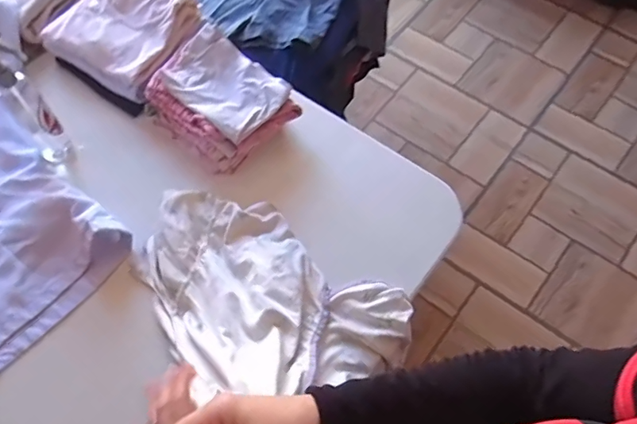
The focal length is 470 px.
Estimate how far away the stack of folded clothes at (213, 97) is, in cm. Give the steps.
Edges: (170, 56), (267, 139)
True span ≈ 19.2 cm
Span in pixels = sqrt((267 - 170)^2 + (139 - 56)^2) = 128 px
Distance from the camera = focal length * true span / span in pixels = 470 * 19.2 / 128 = 70.5 cm
